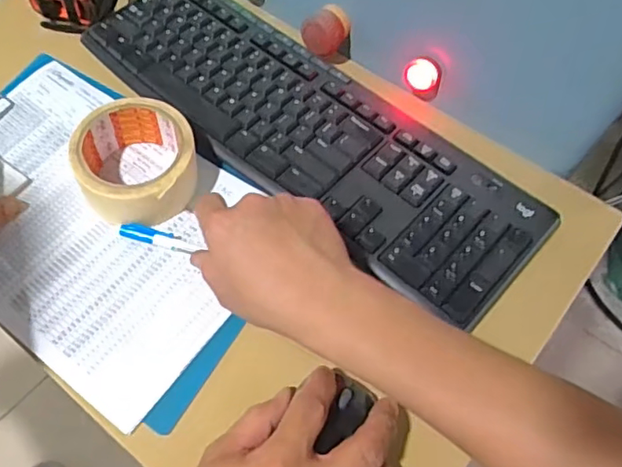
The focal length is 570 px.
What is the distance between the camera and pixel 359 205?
0.466m

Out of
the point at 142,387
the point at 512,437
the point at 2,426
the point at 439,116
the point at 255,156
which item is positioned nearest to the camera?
the point at 512,437

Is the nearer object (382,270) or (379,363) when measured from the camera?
(379,363)

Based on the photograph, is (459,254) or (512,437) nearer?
(512,437)

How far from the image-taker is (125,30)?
0.539 meters

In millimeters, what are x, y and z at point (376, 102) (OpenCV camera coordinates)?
(56, -116, 525)

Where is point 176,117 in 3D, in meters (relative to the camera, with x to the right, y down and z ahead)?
(-0.109, -0.093, 0.453)

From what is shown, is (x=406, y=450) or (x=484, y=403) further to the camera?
(x=406, y=450)

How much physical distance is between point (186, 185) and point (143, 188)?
5.3 cm

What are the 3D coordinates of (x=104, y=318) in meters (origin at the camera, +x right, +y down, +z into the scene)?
(-0.157, 0.064, 0.417)

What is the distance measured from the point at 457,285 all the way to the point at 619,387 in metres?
1.434

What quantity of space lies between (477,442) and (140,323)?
0.799 feet

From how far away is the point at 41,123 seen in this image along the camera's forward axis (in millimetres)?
498

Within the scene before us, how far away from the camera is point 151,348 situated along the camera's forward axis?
41.0 cm

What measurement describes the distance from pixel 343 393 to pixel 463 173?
21.4 cm

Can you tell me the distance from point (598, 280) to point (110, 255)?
5.177 ft

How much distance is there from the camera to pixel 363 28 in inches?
22.21

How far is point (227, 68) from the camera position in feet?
1.729

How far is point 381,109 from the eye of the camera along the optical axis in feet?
1.702

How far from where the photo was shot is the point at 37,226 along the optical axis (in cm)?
45.0

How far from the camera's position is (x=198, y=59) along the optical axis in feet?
1.736

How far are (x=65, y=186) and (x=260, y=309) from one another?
0.233m

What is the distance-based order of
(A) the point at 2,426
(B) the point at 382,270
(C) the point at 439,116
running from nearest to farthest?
(B) the point at 382,270 < (C) the point at 439,116 < (A) the point at 2,426
